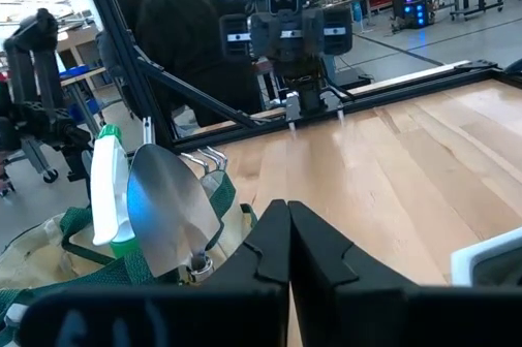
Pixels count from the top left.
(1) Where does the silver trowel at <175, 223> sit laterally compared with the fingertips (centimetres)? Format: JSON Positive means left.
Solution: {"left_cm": 5.4}
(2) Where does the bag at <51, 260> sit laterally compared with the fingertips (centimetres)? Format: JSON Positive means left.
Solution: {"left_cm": 17.7}
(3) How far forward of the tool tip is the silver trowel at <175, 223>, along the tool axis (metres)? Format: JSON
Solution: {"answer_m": 0.057}
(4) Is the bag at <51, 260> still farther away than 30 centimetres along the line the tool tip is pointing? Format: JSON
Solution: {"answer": false}
